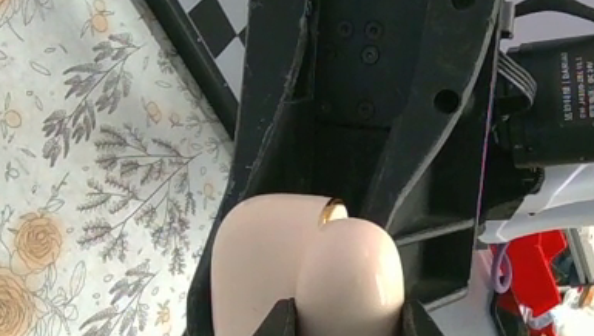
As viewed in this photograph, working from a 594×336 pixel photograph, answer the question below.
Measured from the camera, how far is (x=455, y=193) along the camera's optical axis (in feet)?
0.687

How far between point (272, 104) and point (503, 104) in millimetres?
121

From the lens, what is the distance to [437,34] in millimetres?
198

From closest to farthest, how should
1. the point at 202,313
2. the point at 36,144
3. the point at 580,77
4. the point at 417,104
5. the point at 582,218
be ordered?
1. the point at 202,313
2. the point at 417,104
3. the point at 580,77
4. the point at 36,144
5. the point at 582,218

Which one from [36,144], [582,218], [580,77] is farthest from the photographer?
[582,218]

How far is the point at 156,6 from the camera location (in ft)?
1.471

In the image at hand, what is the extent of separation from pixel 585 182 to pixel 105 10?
0.304m

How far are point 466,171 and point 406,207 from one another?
1.26 inches

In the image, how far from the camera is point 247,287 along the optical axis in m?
0.150

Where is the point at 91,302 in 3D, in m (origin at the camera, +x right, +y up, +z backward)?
(-0.114, -0.077, -0.381)

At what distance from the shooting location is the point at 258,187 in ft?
0.618

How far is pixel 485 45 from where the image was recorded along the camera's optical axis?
0.195 metres

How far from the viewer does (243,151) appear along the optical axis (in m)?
0.195

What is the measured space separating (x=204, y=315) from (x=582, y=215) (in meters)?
0.355

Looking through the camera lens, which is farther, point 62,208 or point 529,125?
point 62,208

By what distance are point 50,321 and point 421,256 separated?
231 millimetres

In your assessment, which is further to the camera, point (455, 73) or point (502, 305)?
point (502, 305)

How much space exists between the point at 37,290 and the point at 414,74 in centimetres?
25.0

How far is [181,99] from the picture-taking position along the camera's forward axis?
466mm

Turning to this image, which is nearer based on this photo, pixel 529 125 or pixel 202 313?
pixel 202 313

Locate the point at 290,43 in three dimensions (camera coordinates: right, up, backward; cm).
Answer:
(-0.1, 3.8, -21.2)

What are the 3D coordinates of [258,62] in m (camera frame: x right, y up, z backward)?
(-0.011, 0.033, -0.213)

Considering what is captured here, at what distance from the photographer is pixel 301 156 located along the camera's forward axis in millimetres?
218
